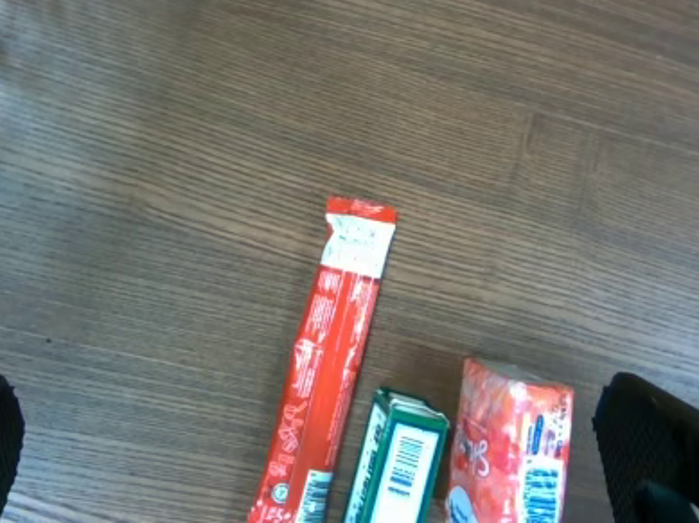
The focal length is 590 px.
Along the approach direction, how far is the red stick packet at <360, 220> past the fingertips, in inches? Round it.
6
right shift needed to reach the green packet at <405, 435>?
yes
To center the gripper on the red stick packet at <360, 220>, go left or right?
right
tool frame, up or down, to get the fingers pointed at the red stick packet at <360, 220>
down
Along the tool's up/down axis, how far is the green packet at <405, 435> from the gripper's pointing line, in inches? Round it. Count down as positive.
4
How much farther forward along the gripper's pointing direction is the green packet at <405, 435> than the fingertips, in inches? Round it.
4
